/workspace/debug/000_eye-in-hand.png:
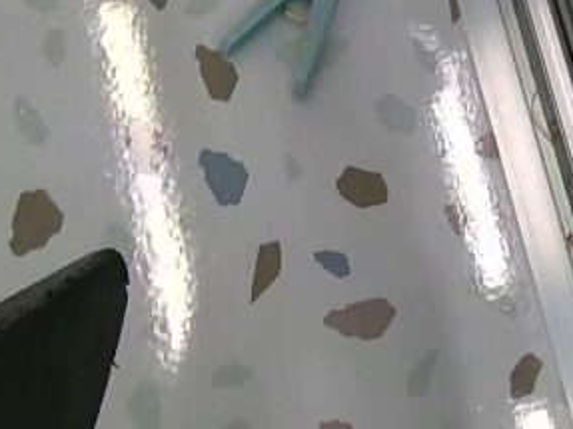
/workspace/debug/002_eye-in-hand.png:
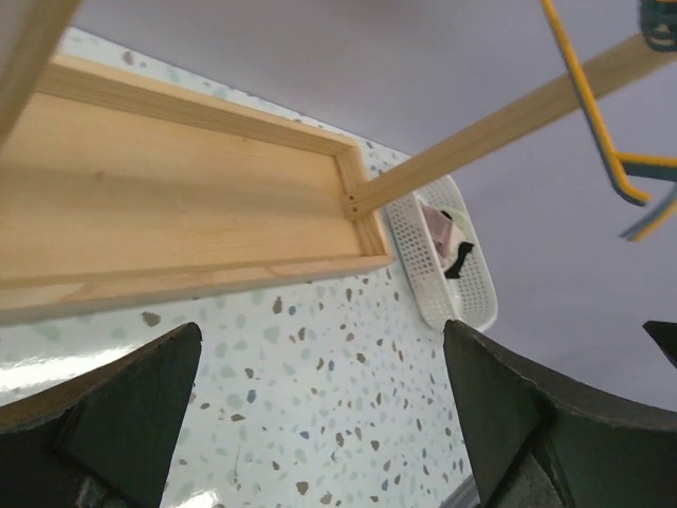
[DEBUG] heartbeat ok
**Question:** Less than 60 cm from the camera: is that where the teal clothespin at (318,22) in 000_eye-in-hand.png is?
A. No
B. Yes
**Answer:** B.

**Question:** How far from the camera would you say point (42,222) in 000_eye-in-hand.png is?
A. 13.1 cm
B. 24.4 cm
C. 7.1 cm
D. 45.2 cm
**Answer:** B.

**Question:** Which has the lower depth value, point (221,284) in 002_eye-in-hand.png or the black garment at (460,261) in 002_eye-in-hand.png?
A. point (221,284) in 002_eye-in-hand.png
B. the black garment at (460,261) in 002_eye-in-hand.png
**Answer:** A.

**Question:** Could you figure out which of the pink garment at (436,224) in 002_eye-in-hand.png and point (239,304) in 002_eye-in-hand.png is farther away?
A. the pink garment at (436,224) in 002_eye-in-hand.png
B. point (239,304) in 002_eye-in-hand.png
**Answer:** A.

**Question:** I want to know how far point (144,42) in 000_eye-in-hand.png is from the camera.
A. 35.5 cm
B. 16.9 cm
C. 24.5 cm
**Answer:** C.

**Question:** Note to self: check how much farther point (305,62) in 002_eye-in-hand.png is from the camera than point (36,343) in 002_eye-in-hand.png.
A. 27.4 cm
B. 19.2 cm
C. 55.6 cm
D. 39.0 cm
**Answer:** A.

